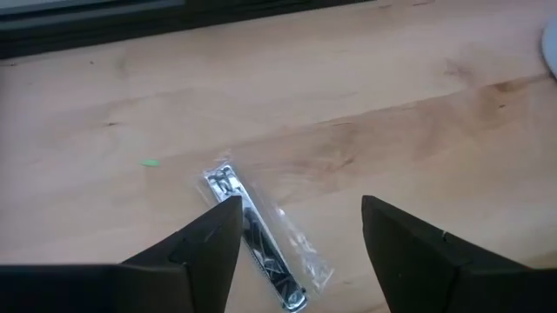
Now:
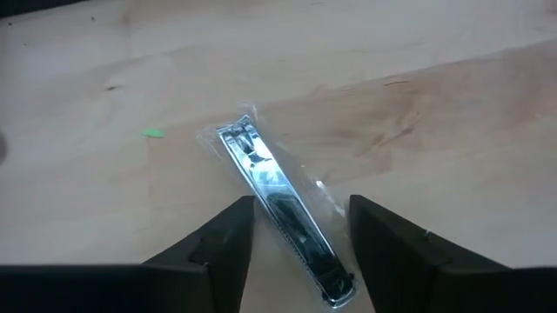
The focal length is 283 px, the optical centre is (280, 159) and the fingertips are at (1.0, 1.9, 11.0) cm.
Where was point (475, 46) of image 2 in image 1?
[397, 97]
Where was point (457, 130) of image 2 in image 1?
[386, 160]
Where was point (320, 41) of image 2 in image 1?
[283, 91]
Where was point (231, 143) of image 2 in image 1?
[215, 184]
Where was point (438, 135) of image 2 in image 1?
[371, 163]
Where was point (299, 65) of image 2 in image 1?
[267, 110]
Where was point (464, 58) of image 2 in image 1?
[388, 106]
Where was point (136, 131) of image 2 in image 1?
[135, 161]
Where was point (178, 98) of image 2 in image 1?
[170, 135]
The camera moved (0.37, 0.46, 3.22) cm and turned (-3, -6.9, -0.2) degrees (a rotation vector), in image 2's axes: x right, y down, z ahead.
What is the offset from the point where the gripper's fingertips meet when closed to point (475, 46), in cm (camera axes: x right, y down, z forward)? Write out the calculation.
Same point in image 1: (397, 97)
Lens distortion: small
With the camera's turn undone = (397, 97) rotated by (3, 6.9, 0.2) degrees = (441, 77)
Parallax in x = 441 - 475 = -34 px
Pixels from centre = 441 - 280 = 161 px
Depth = (focal length · move right - pixels from centre · move ahead) / parallax = (283 · 0.37 - 161 · 3.22) / (-34) = (104.71 - 518.42) / (-34) = -413.71 / (-34) = 12.2 cm
Right of the camera ≈ 8.6 cm
Down from the camera ≈ -4.9 cm
Offset = (right, down, depth) - fingertips = (8.6, -4.9, 12.2) - (1.0, 1.9, 11.0) = (7.6, -6.8, 1.2) cm
Between the fingers? no
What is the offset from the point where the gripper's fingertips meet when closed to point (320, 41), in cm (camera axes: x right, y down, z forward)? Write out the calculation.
Same point in image 1: (283, 91)
Lens distortion: small
With the camera's turn undone = (283, 91) rotated by (3, 6.9, 0.2) degrees = (318, 74)
Parallax in y = 74 - 41 = 33 px
Pixels from centre = 74 - 159 = -85 px
Depth = (focal length · move down - pixels from centre · move ahead) / parallax = (283 · 0.46 - (-85) · 3.22) / 33 = (130.18 - (-273.7)) / 33 = 403.88 / 33 = 12.2 cm
Right of the camera = (x - centre x) · depth / focal length = (320 - 280) · 12.2 / 283 = 1.7 cm
Down from the camera = (y - centre y) · depth / focal length = (41 - 159) · 12.2 / 283 = -5.1 cm
Offset = (right, down, depth) - fingertips = (1.7, -5.1, 12.2) - (1.0, 1.9, 11.0) = (0.7, -7.0, 1.2) cm
Between the fingers? no
